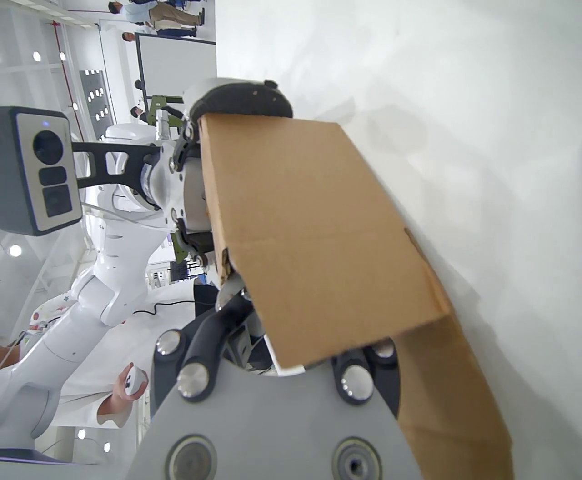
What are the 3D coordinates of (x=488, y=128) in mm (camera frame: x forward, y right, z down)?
(66, 68, -33)

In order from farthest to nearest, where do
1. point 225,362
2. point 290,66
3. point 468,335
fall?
point 290,66 → point 468,335 → point 225,362

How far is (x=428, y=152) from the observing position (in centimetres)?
8.7

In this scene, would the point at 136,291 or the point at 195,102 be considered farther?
the point at 136,291

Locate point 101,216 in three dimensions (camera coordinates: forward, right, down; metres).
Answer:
(0.263, -0.233, -0.015)

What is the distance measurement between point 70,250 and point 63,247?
155 millimetres

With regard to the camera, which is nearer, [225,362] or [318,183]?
[225,362]

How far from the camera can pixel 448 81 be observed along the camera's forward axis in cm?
7.4

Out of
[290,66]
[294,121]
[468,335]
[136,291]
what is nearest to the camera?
[468,335]

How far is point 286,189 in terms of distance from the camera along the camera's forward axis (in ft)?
0.290

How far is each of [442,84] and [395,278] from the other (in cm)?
7.6

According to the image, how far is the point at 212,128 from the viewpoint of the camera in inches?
3.77

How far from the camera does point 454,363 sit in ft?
0.269

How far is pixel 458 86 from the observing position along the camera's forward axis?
0.072m

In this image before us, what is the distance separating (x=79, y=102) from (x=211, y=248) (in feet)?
23.679

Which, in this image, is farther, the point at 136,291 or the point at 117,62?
the point at 117,62

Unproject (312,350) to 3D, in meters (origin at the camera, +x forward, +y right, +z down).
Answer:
(0.060, 0.008, 0.035)

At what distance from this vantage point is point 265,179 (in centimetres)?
8.8

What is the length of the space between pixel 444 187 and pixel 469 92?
34 mm

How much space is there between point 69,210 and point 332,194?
15.3 centimetres

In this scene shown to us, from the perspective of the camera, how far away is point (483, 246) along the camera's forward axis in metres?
0.073

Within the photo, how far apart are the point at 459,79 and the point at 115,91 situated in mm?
6890

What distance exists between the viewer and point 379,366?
0.061 meters
